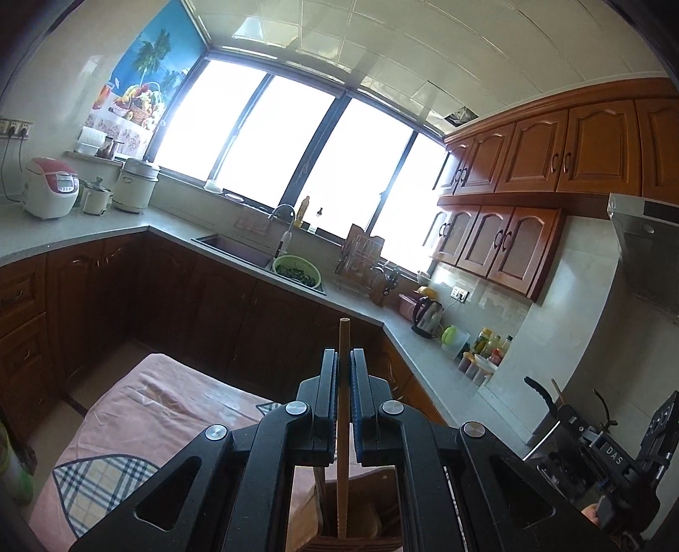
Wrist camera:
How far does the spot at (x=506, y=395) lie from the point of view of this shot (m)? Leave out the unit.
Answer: 0.83
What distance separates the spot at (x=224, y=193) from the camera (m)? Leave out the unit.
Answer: 1.68
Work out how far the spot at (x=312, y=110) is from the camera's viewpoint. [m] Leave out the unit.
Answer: 1.68
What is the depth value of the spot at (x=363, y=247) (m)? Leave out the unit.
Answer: 1.69
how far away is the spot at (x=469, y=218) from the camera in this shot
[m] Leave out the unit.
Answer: 1.44
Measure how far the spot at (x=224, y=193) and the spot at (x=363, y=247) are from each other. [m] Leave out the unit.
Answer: 1.09
